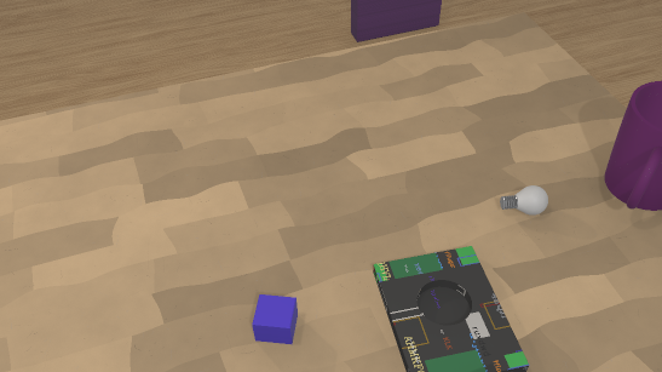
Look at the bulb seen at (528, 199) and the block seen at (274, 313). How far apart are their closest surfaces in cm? 23 centimeters
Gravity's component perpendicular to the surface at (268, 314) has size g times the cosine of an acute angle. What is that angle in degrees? 0 deg
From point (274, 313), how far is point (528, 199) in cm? 28 centimeters
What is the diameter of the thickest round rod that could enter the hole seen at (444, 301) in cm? 5 centimeters
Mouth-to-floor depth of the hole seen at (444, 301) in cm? 1 centimeter
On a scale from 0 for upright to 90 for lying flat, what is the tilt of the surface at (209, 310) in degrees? 90 deg
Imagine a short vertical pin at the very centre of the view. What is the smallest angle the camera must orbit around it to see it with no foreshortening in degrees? 45 deg
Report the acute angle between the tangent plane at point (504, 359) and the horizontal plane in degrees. 0 deg
